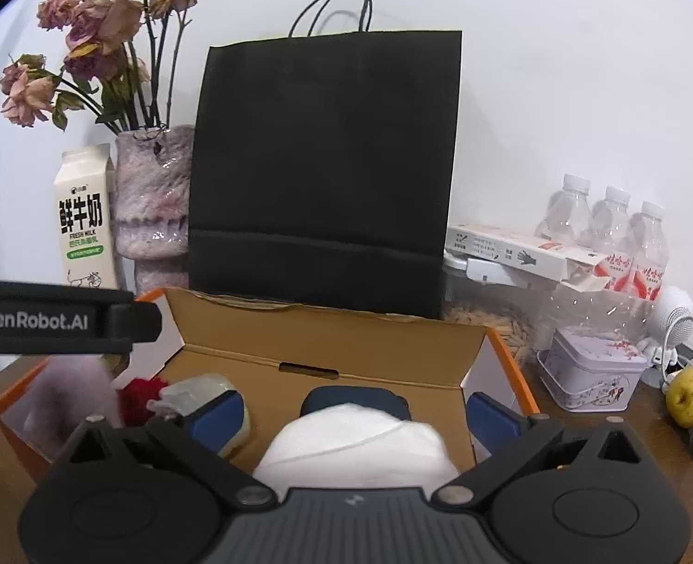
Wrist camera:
The picture puts the surface at (560, 453) at a depth of 6.8 centimetres.
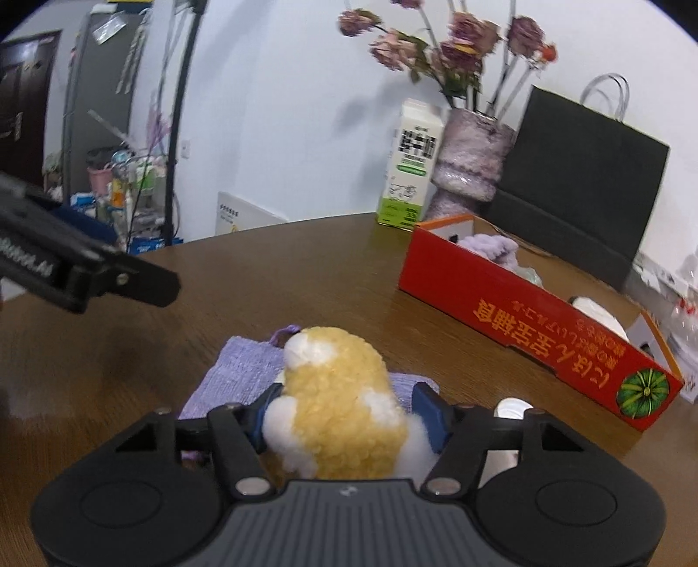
The picture puts the surface at (416, 422) at a depth of 11.3 centimetres.
